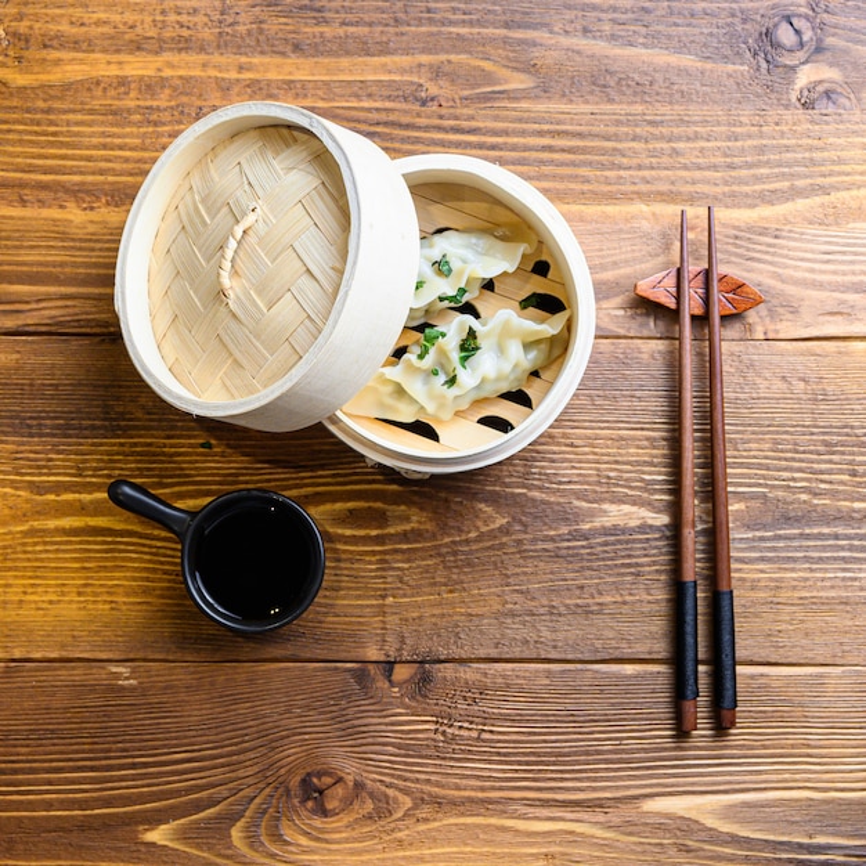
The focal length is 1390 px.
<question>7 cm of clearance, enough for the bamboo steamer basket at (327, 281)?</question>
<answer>No</answer>
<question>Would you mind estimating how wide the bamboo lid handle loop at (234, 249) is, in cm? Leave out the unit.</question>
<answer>0.6</answer>
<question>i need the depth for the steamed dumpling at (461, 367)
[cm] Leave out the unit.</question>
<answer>61.8</answer>
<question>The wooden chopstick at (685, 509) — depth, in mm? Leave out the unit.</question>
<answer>622</answer>
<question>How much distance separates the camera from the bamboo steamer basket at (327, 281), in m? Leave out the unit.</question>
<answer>0.553</answer>
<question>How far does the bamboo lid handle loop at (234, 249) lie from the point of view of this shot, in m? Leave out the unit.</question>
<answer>0.556</answer>
